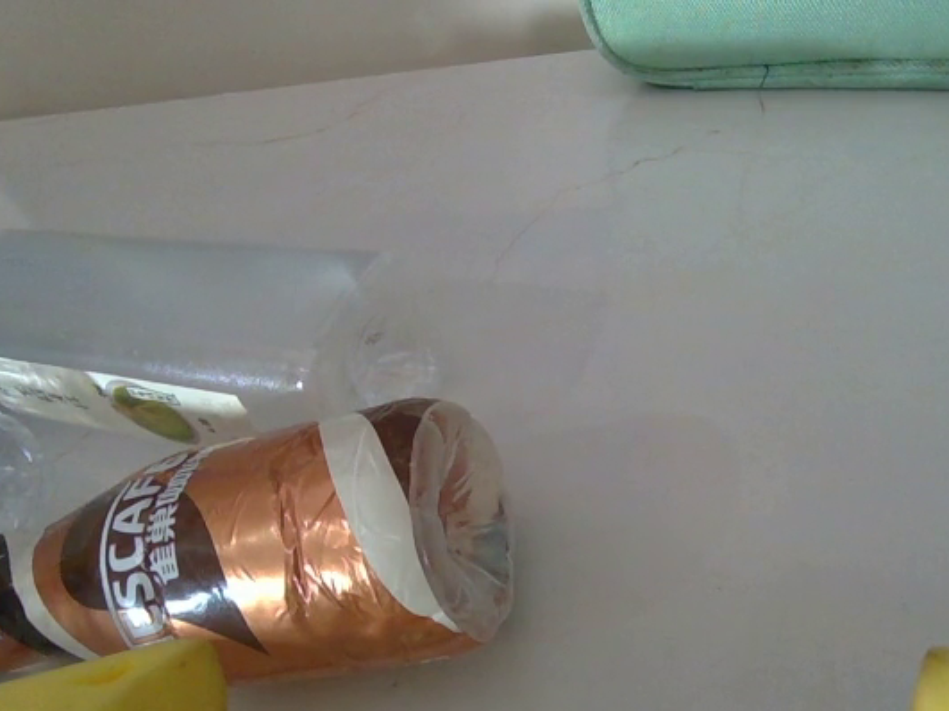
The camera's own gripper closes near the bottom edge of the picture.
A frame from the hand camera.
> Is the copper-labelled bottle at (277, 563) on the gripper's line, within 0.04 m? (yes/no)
No
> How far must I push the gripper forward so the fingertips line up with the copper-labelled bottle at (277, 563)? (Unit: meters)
0.039 m
